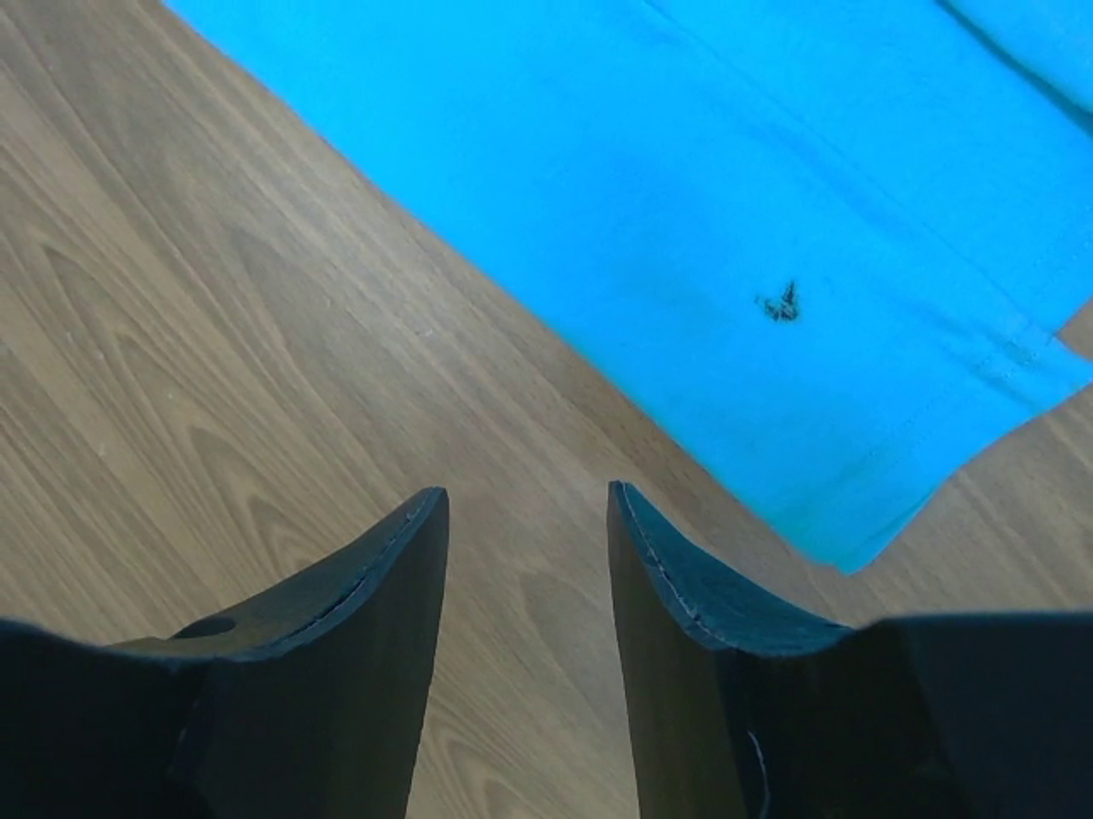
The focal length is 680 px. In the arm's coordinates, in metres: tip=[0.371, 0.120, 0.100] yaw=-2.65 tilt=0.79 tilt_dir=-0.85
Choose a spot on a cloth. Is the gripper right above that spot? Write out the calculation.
Cloth: at (803, 217)
Going straight down, the gripper lands at: (585, 449)
Offset right in the image ~ 0.065 m
Offset up in the image ~ 0.068 m
Image right, in the arm's axes = (cos(yaw), sin(yaw)) = (cos(-2.65), sin(-2.65)) = (-0.882, -0.472)
Image up, in the arm's axes = (-sin(yaw), cos(yaw)) = (0.472, -0.882)
Move = offset right * image right + offset up * image up = 0.065 * (-0.882, -0.472) + 0.068 * (0.472, -0.882) = (-0.025, -0.091) m
New position = tip + move = (0.371, 0.120) + (-0.025, -0.091) = (0.346, 0.029) m
Distance to move = sqrt((-0.025)**2 + (-0.091)**2) = 0.094 m
Lined up (within 0.02 m)? 0.094 >= 0.02, so no
